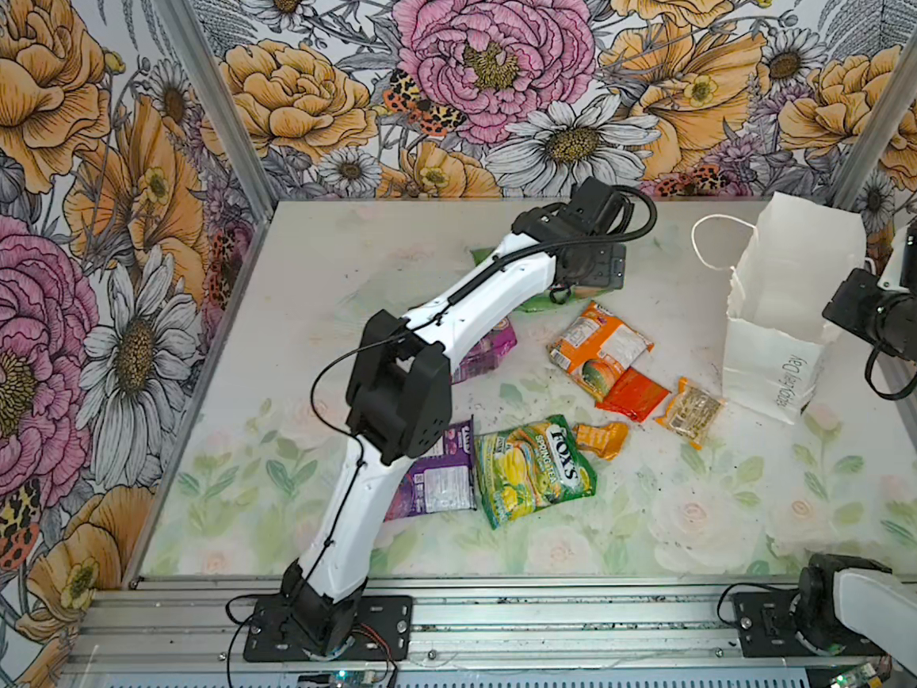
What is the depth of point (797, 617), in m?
0.75
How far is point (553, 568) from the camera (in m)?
0.80
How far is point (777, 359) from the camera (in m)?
0.75
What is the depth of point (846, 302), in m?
0.66
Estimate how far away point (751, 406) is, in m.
0.94
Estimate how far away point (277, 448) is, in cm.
90.5
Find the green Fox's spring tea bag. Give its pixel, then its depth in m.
(520, 470), 0.852 m
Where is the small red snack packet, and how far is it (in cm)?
(632, 393), 94.3 cm
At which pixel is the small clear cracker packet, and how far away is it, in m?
(689, 410), 0.933 m
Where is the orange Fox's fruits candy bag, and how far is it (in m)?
(597, 346), 0.981 m
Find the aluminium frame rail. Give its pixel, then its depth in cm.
(494, 621), 77.0 cm
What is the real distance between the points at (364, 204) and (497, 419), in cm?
56.5
